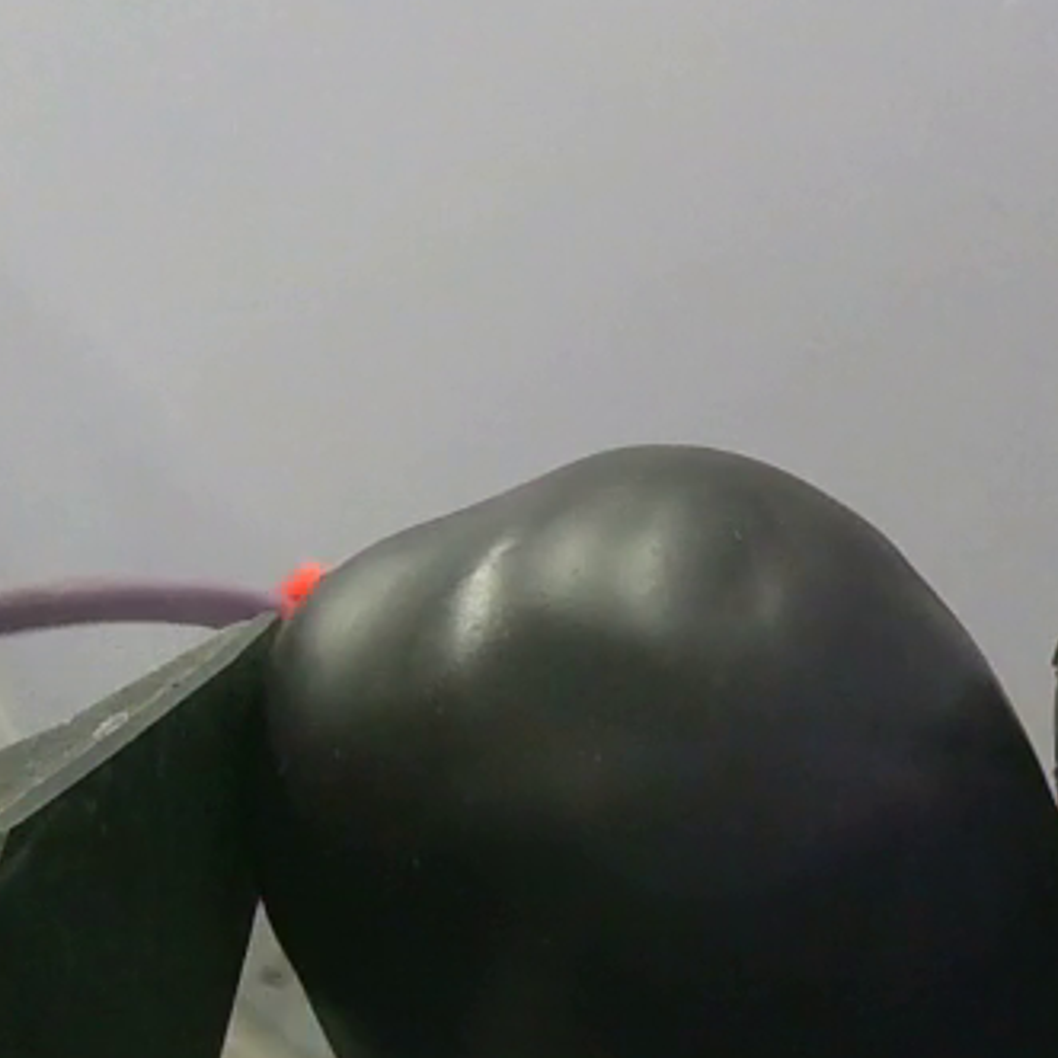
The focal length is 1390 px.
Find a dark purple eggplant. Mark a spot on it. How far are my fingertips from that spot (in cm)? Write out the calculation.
Where the fingertips would meet: pixel (674, 660), depth ≈ 14.9 cm
Dark purple eggplant: pixel (669, 883), depth ≈ 11.1 cm
Forward = object depth - fingertip depth = 11.1 - 14.9 = -3.8 cm
Right of the fingertips ≈ 0.1 cm
Down from the fingertips ≈ 1.3 cm
Distance = √(forward² + right² + down²) = √((-3.8)² + 0.1² + 1.3²) = 4.0 cm
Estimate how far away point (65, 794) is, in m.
0.10
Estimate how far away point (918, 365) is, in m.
0.53
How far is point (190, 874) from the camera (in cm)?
11.8
